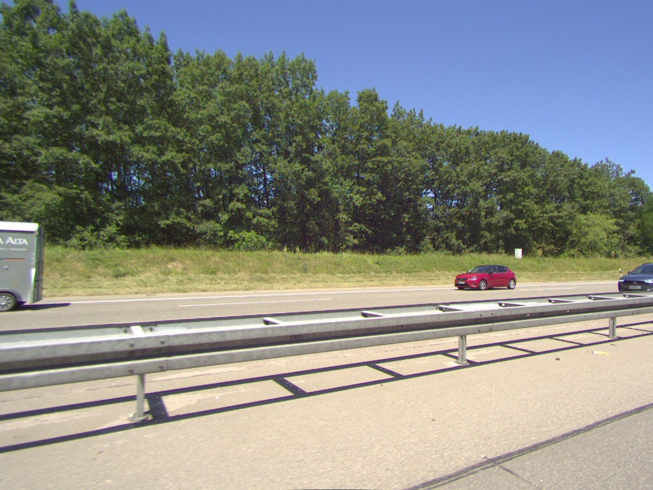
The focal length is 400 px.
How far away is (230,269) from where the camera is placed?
24.6 m

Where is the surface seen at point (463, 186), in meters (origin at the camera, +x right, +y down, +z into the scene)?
(16.92, -6.93, 49.26)

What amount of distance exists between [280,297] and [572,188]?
6594 cm

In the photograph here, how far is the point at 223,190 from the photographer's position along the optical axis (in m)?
35.7

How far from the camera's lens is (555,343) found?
6576 mm

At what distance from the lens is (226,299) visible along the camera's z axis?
49.3ft

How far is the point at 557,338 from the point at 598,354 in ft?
3.37

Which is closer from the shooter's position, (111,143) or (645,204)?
(111,143)

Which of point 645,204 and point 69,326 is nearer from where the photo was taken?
point 69,326

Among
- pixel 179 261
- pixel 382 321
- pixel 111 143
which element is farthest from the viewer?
pixel 111 143

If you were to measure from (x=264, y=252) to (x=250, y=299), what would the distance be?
43.3ft

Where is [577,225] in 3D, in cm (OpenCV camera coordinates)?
(3871, -291, 6098)

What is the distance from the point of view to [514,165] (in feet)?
184

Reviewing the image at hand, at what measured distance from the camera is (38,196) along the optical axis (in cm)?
2879

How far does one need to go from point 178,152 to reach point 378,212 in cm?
2252

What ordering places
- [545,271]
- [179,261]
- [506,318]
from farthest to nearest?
1. [545,271]
2. [179,261]
3. [506,318]

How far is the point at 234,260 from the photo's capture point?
2550cm

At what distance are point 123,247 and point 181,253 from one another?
3.30 metres

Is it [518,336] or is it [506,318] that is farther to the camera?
[518,336]

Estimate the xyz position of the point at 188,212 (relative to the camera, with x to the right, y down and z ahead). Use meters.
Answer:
(-11.70, -2.61, 34.53)

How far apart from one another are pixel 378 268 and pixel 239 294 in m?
14.4

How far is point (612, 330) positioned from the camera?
766 cm

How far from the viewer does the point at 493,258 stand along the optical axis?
37.6 meters
